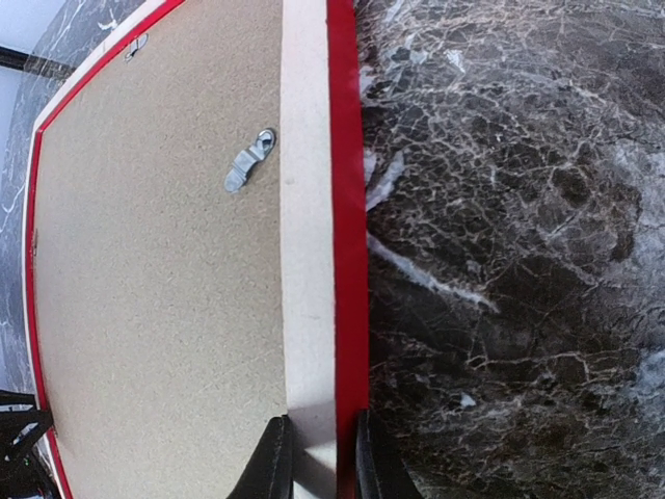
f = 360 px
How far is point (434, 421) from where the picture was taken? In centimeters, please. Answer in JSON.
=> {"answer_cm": 9.0}
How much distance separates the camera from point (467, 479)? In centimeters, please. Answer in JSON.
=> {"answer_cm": 8.3}
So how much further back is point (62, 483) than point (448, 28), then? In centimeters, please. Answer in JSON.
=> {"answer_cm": 15.0}
